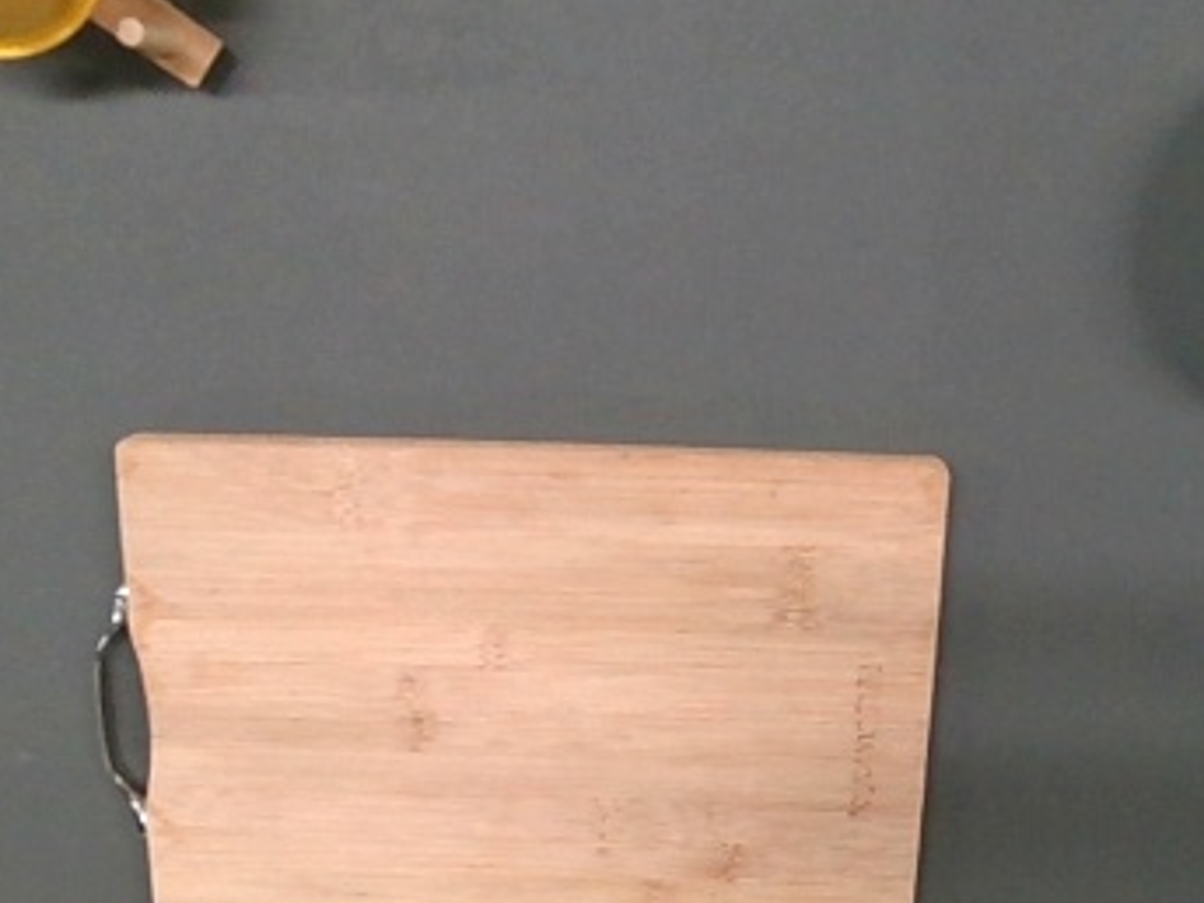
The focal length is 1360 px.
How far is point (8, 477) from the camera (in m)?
0.549
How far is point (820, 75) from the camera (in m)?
0.510
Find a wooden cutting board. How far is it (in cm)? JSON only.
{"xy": [516, 715], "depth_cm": 56.4}
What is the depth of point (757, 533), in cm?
54.2
